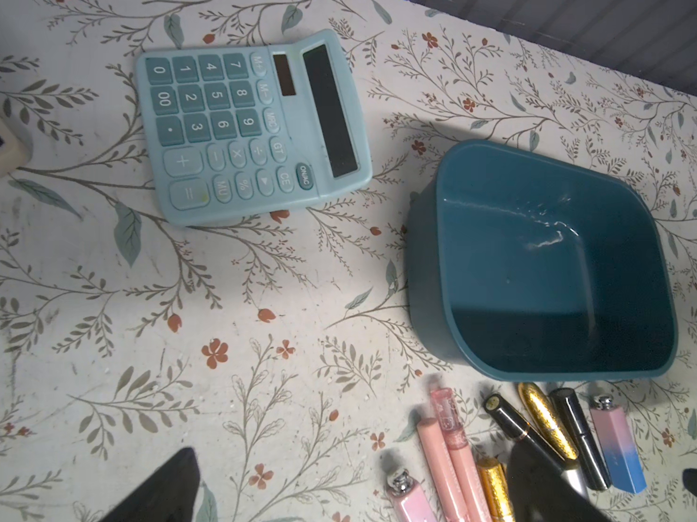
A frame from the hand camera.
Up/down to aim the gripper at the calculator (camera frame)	Up.
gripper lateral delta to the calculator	Left: 6.7 cm.
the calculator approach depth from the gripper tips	18.3 cm.
